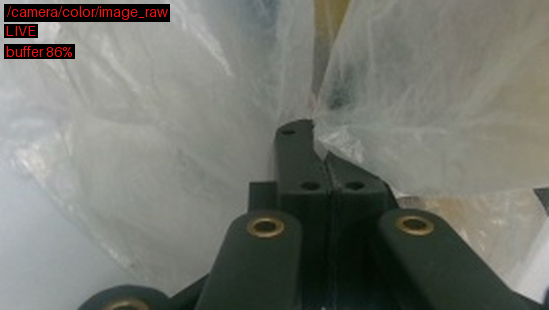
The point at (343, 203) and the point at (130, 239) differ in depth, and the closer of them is the point at (343, 203).
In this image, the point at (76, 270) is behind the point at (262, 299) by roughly 7 cm.
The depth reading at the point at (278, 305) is 6 cm.
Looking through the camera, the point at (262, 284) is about 6 cm away.
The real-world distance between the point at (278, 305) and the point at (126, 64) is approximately 13 cm.
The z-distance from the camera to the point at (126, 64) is 16 cm.
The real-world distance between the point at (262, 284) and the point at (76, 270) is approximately 9 cm.
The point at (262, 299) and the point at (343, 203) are 3 cm apart.
